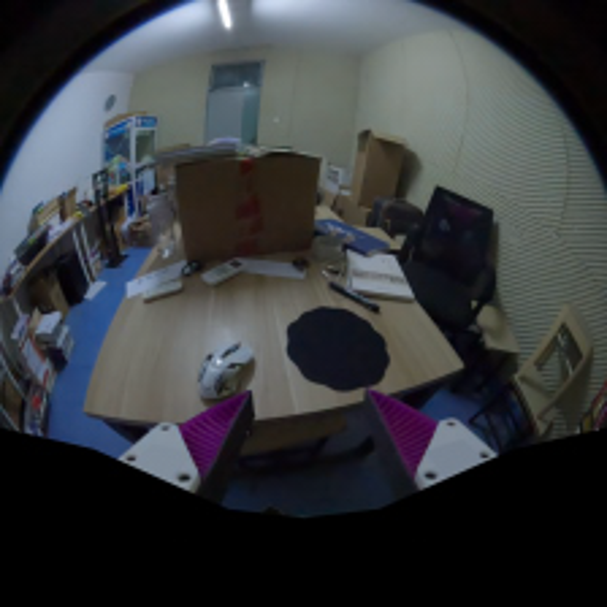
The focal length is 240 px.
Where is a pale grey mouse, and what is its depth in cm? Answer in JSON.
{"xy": [228, 364], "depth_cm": 36.7}
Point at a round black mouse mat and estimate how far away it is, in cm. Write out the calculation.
Pixel: (337, 345)
Edges: (288, 349), (386, 349)
Size in pixels = 386 - 288 = 98 px
Actual size: about 19.6 cm
Depth = focal length * actual size / size in pixels = 240 * 19.6 / 98 = 48.0 cm
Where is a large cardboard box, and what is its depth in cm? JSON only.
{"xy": [250, 201], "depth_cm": 61.2}
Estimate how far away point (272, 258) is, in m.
0.715
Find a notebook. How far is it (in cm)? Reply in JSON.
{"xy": [375, 275], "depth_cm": 65.4}
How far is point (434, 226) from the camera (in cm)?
134.2
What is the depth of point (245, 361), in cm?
39.0
